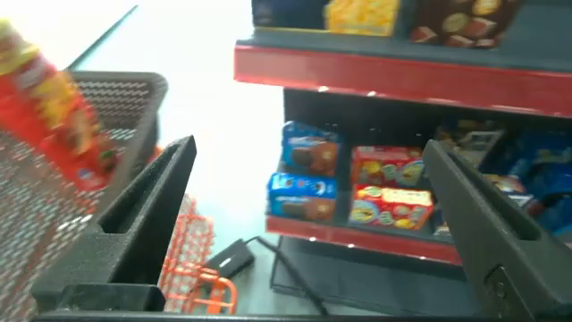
**Question:** Find the distance between the spot at pixel (39,261) and the camera.
A) 13in
B) 43in
C) 23in
D) 7in
**Answer:** A

**Question:** From the viewpoint of this shot, is the spot at pixel (468,153) under 50in away?
A) Yes
B) No
**Answer:** A

**Question:** Tell me the distance from the viewpoint to the spot at pixel (26,268).
A) 6in
B) 12in
**Answer:** B

